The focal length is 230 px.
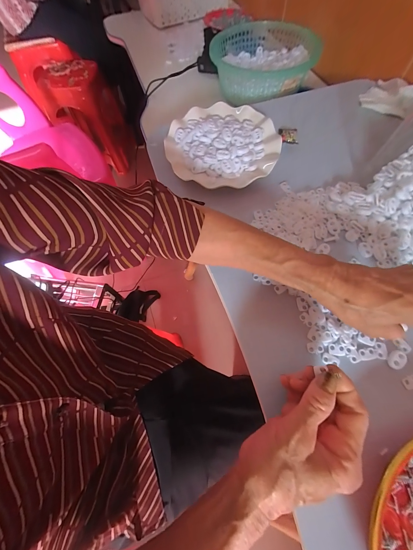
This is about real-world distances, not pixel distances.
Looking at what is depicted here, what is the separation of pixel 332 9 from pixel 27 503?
1.267 metres

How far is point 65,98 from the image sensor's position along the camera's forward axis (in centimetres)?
115.1

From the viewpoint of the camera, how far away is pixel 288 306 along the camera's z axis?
283 mm

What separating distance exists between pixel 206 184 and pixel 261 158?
0.326ft

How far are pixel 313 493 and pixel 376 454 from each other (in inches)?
4.14

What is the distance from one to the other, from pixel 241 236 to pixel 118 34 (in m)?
1.038

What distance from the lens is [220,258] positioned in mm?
253

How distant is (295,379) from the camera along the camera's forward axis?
8.22 inches

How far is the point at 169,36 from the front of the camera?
71.9 cm

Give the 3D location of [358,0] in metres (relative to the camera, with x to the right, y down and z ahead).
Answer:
(0.473, -0.857, 0.710)

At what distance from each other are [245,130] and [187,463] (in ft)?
1.692

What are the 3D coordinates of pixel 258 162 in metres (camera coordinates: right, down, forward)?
(0.081, -0.175, 0.355)

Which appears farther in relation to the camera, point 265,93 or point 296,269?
point 265,93

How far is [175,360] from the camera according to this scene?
16.25 inches

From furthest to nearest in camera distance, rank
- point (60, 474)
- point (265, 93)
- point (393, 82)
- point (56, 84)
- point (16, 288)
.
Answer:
point (56, 84), point (265, 93), point (393, 82), point (60, 474), point (16, 288)

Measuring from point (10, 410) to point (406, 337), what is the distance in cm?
39.4

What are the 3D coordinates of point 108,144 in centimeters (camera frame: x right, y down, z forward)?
(-68.0, -91.2, 158.6)

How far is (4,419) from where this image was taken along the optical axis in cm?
18.0

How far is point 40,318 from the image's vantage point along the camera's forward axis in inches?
8.46

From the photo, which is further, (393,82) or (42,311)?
(393,82)

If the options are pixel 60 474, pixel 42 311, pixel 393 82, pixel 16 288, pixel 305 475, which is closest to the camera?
pixel 305 475

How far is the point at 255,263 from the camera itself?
239mm

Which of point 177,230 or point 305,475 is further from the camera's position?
point 177,230
